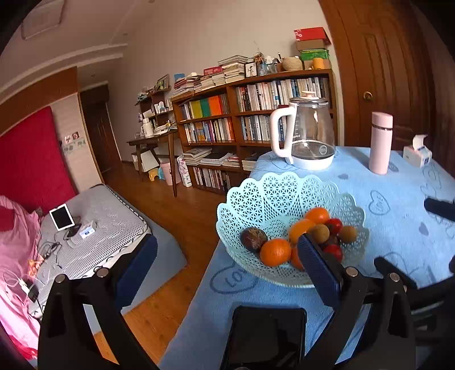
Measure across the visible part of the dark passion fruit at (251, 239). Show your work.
Real size ≈ 3.2 cm
Opposite edges: (246, 249), (258, 228)
Size in pixels = sqrt((258 - 246)^2 + (249 - 228)^2) = 24 px
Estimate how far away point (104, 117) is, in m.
4.21
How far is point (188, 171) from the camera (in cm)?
213.7
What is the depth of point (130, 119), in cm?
331.5
